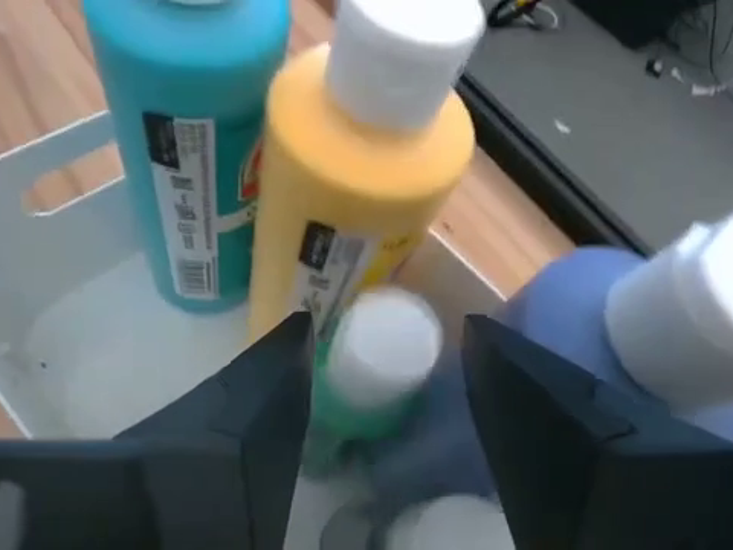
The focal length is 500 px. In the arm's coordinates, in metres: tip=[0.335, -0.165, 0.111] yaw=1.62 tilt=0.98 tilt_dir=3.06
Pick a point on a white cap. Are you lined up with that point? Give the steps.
White cap: pixel (381, 339)
Spot straight below the gripper: (386, 377)
Offset right in the image ≈ -0.002 m
Offset up in the image ≈ 0.008 m
Image right, in the arm's axes = (cos(yaw), sin(yaw)) = (cos(1.62), sin(1.62)) = (-0.049, 0.999)
Image up, in the arm's axes = (-sin(yaw), cos(yaw)) = (-0.999, -0.049)
Move = offset right × image right + offset up × image up = -0.002 × (-0.049, 0.999) + 0.008 × (-0.999, -0.049) = (-0.008, -0.002) m
Target = tip + move = (0.335, -0.165) + (-0.008, -0.002) = (0.327, -0.167) m
Distance to move = √((-0.008)² + (-0.002)²) = 0.008 m
Lined up (within 0.02 m)? 0.008 < 0.02, so yes
